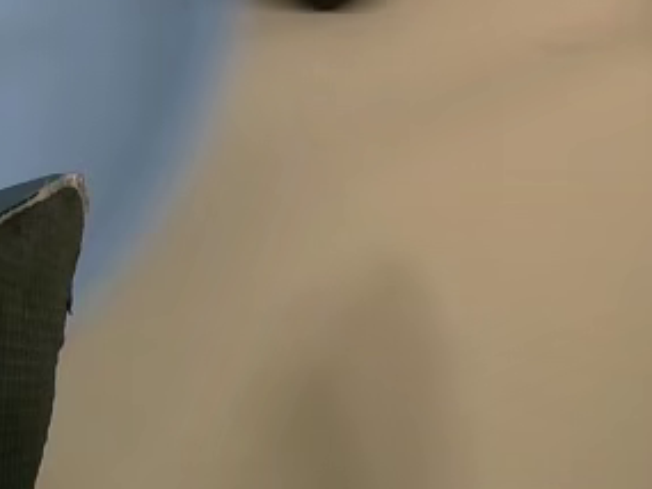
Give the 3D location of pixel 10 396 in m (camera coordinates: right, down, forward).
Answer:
(-0.028, 0.013, 0.081)

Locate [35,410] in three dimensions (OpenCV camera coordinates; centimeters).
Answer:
(-2.7, 1.5, 8.7)

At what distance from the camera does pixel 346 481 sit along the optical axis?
0.451 feet

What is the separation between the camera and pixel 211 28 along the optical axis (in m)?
0.157

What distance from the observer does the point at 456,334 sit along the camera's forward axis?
0.150m

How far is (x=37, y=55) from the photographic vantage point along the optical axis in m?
0.169

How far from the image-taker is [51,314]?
92 mm

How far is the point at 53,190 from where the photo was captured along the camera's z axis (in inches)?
3.65

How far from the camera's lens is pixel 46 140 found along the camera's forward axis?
15.7cm

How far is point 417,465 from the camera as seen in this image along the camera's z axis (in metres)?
0.140

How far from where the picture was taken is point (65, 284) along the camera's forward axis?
0.316ft
